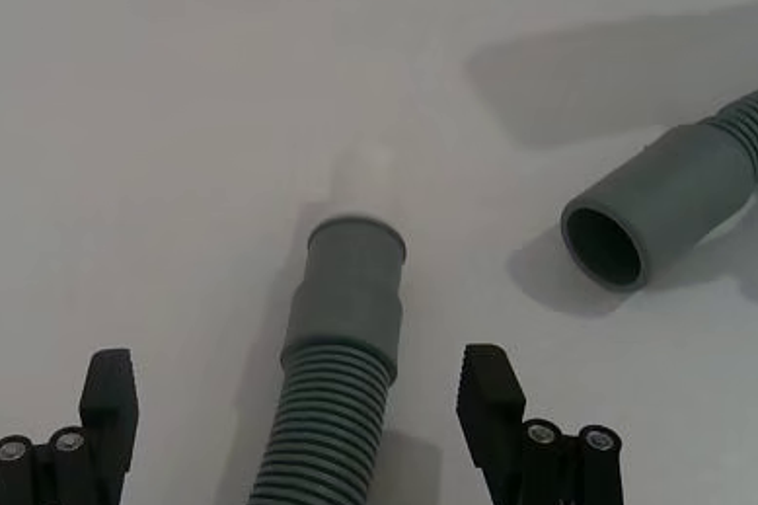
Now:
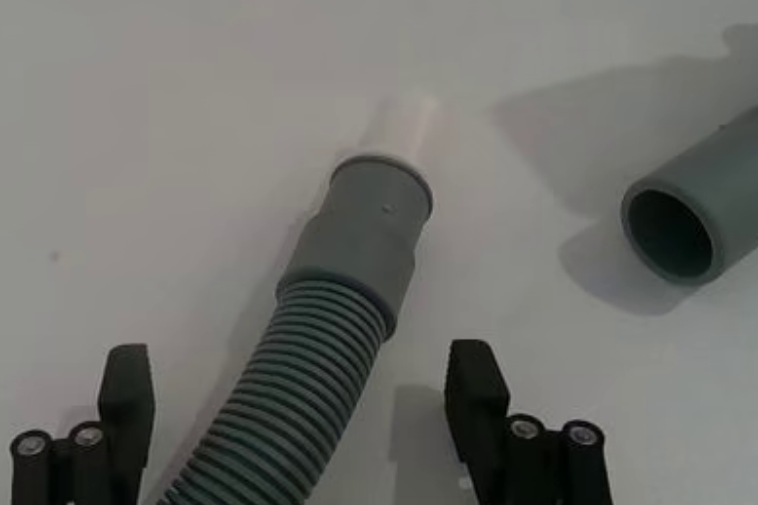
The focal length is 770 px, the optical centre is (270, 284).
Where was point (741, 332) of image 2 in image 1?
[676, 335]
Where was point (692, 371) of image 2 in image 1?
[628, 372]
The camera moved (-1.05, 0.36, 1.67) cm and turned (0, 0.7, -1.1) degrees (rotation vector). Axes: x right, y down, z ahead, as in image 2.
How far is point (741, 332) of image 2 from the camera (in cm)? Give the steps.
Same point in image 1: (676, 335)
Lens distortion: small
Without the rotation = (676, 335) rotated by (0, -0.7, 1.1) degrees = (663, 342)
Parallax in x = 663 - 741 = -78 px
Pixels from centre = 663 - 270 = 393 px
Depth = (focal length * move right - pixels from centre * move ahead) / parallax = (770 * (-1.05) - 393 * 1.67) / (-78) = (-808.5 - 656.31) / (-78) = -1464.81 / (-78) = 18.8 cm
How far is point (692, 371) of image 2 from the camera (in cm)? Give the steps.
Same point in image 1: (628, 372)
Lens distortion: small
Without the rotation = (628, 372) rotated by (0, -0.7, 1.1) degrees = (615, 378)
Parallax in x = 615 - 692 = -77 px
Pixels from centre = 615 - 270 = 345 px
Depth = (focal length * move right - pixels from centre * move ahead) / parallax = (770 * (-1.05) - 345 * 1.67) / (-77) = (-808.5 - 576.15) / (-77) = -1384.65 / (-77) = 18.0 cm
